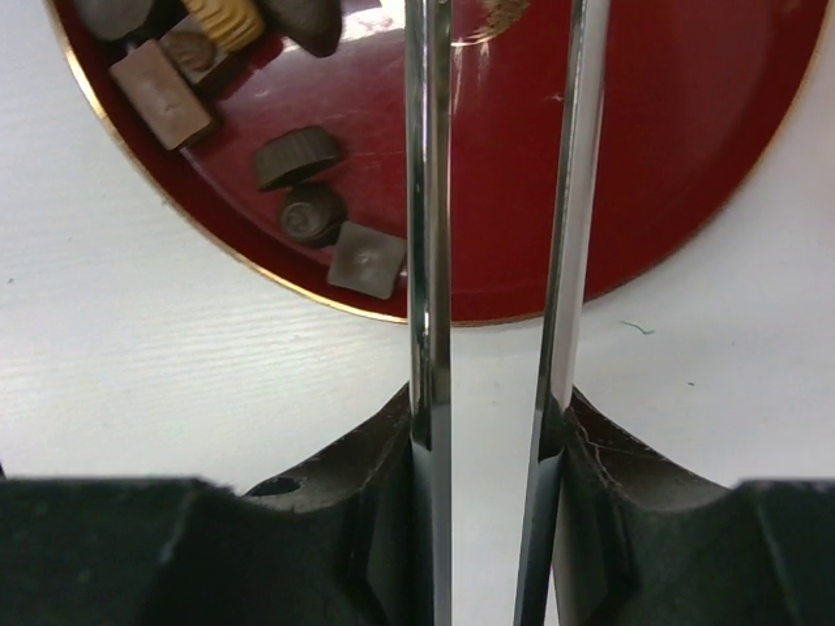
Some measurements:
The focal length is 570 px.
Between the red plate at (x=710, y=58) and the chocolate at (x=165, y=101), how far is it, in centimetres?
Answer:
22.5 centimetres.
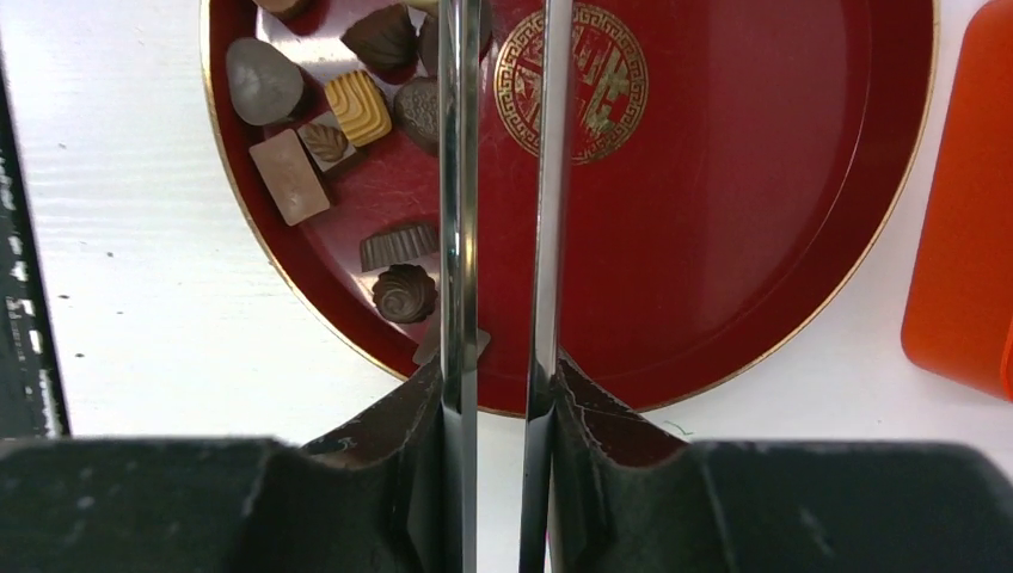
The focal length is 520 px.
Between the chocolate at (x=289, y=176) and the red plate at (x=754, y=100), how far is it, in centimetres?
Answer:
21.2 centimetres.
